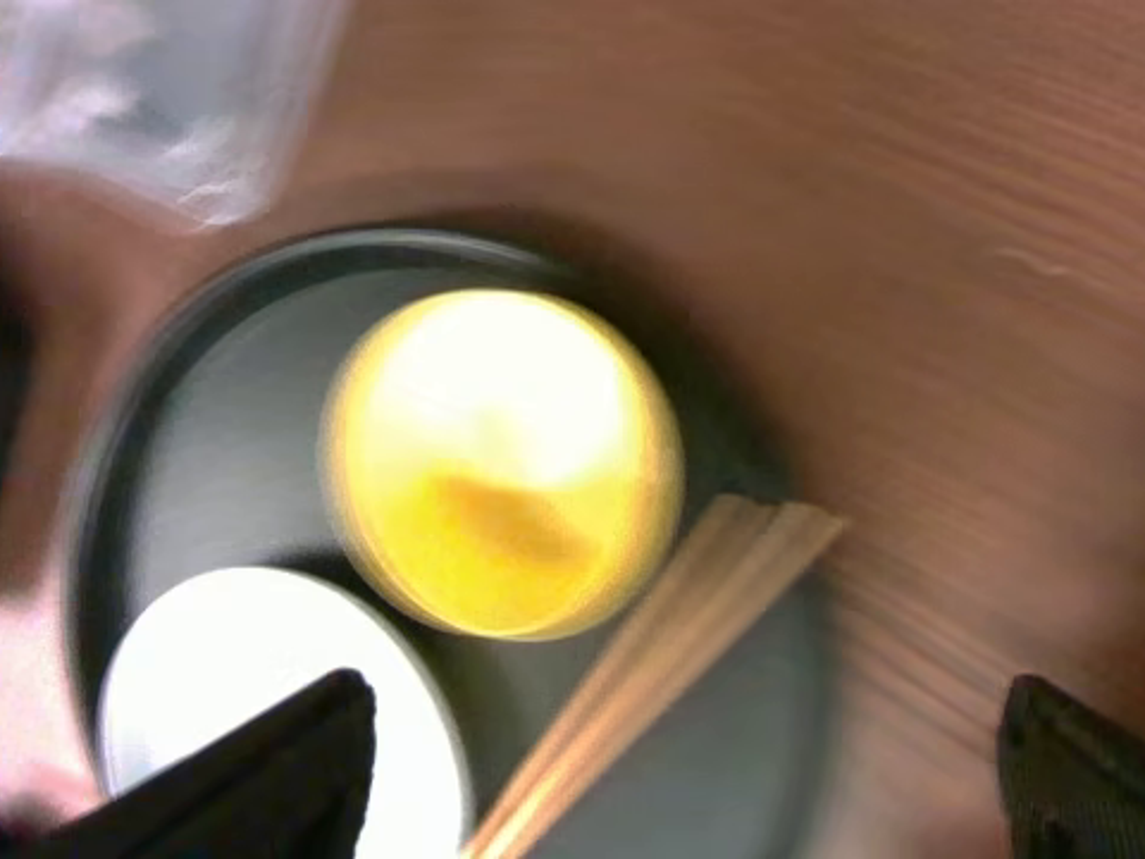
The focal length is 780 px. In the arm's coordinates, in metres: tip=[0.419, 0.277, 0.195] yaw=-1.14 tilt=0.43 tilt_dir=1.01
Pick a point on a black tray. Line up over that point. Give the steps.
Black tray: at (199, 499)
Where the gripper would land: (815, 481)
Error right in the picture ≈ -0.291 m
Error up in the picture ≈ -0.022 m
Picture right, in the arm's axes = (cos(yaw), sin(yaw)) = (cos(-1.14), sin(-1.14)) = (0.418, -0.909)
Picture up, in the arm's axes = (-sin(yaw), cos(yaw)) = (0.909, 0.418)
Move = error right · picture right + error up · picture up = -0.291 · (0.418, -0.909) + (-0.022) · (0.909, 0.418) = (-0.142, 0.255) m
Target = tip + move = (0.419, 0.277) + (-0.142, 0.255) = (0.277, 0.532) m
Distance to move = √((-0.142)² + 0.255²) = 0.292 m
Lined up before moving (within 0.02 m)? 0.292 ≥ 0.02, so no
